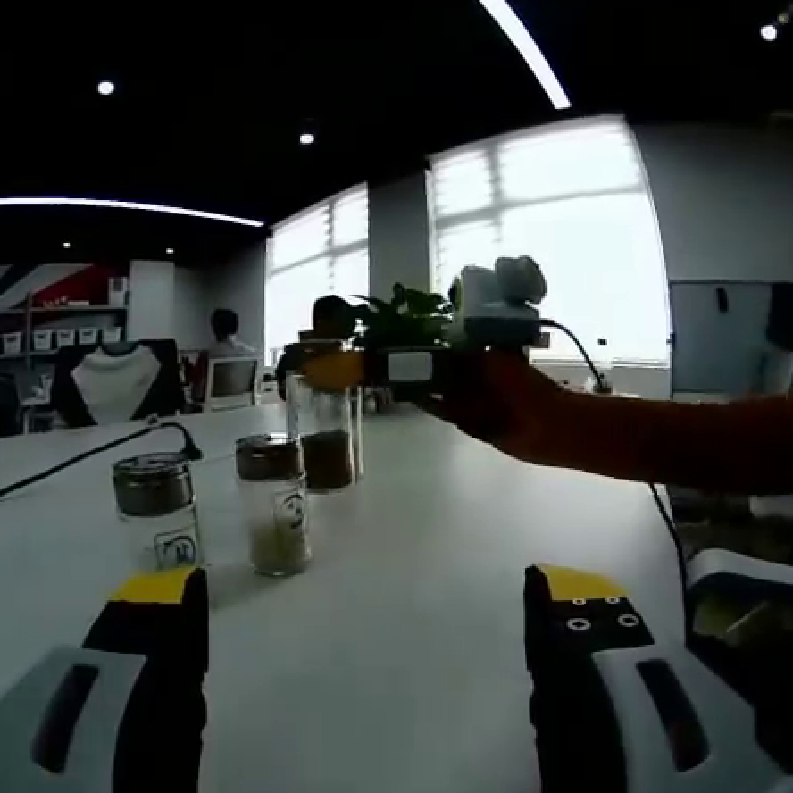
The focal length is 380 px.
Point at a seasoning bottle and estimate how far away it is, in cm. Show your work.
Position in the image: (272, 472)
Endpoints: (245, 507), (306, 501)
Apparent size = sqrt((306 - 245)**2 + (507 - 501)**2) = 61 px
Real size ~ 3.8 cm
Depth = focal length * real size / apparent size = 380 * 3.8 / 61 = 23.7 cm
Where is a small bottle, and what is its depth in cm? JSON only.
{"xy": [156, 506], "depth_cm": 15.5}
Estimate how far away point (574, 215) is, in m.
1.975
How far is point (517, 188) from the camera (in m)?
2.212
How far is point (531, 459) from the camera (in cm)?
26.8
